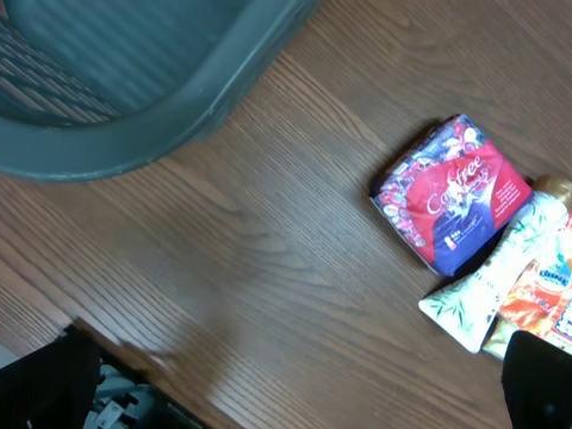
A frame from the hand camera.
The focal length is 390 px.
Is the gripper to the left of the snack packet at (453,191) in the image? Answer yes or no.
Yes.
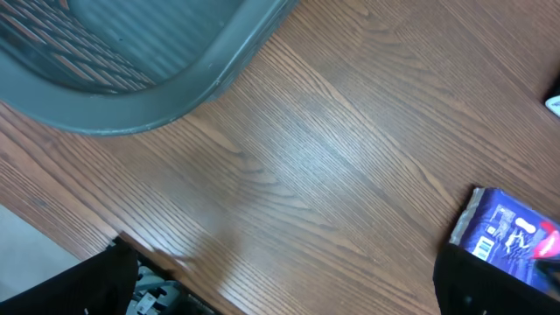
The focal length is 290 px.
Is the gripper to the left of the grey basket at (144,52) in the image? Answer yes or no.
No.
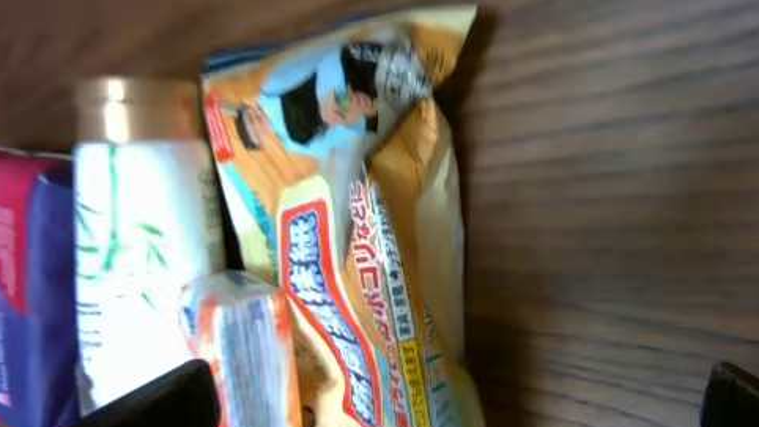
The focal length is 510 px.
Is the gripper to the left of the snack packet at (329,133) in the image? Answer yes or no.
No.
